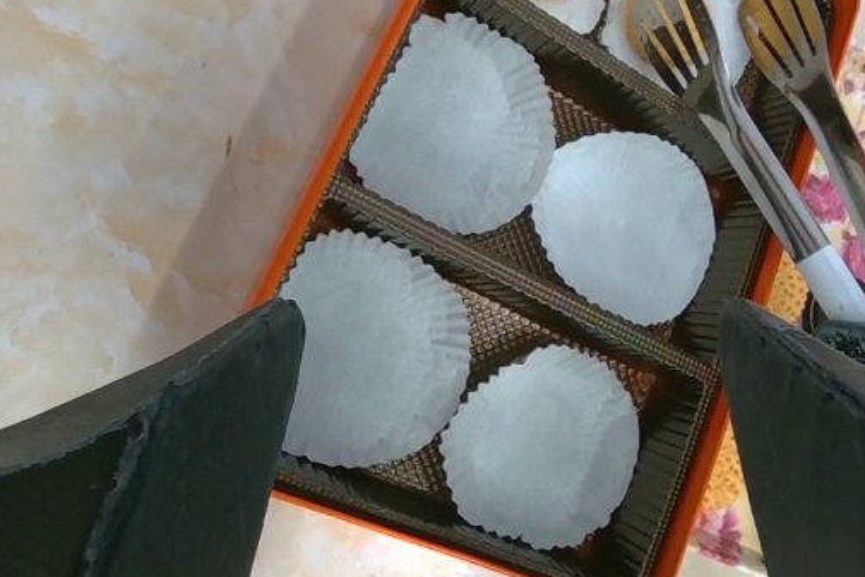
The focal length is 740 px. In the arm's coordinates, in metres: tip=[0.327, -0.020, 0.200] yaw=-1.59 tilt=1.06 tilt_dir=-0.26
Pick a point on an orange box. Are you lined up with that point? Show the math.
Orange box: pixel (614, 574)
Spot straight below the gripper: (337, 323)
Offset right in the image ≈ 0.121 m
Offset up in the image ≈ -0.109 m
Image right, in the arm's axes = (cos(yaw), sin(yaw)) = (cos(-1.59), sin(-1.59)) = (-0.019, -1.000)
Image up, in the arm's axes = (-sin(yaw), cos(yaw)) = (1.000, -0.019)
Move = offset right · image right + offset up · image up = 0.121 · (-0.019, -1.000) + (-0.109) · (1.000, -0.019) = (-0.111, -0.119) m
New position = tip + move = (0.327, -0.020) + (-0.111, -0.119) = (0.216, -0.139) m
Length of the move = √((-0.111)² + (-0.119)²) = 0.163 m
Lined up (within 0.02 m)? 0.163 ≥ 0.02, so no
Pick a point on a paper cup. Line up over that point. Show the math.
Paper cup: pixel (542, 435)
Spot straight below the gripper: (337, 323)
Offset right in the image ≈ 0.096 m
Offset up in the image ≈ -0.050 m
Image right, in the arm's axes = (cos(yaw), sin(yaw)) = (cos(-1.59), sin(-1.59)) = (-0.019, -1.000)
Image up, in the arm's axes = (-sin(yaw), cos(yaw)) = (1.000, -0.019)
Move = offset right · image right + offset up · image up = 0.096 · (-0.019, -1.000) + (-0.050) · (1.000, -0.019) = (-0.052, -0.095) m
New position = tip + move = (0.327, -0.020) + (-0.052, -0.095) = (0.275, -0.115) m
Length of the move = √((-0.052)² + (-0.095)²) = 0.108 m
Lined up to begin with (within 0.02 m)? 0.108 ≥ 0.02, so no
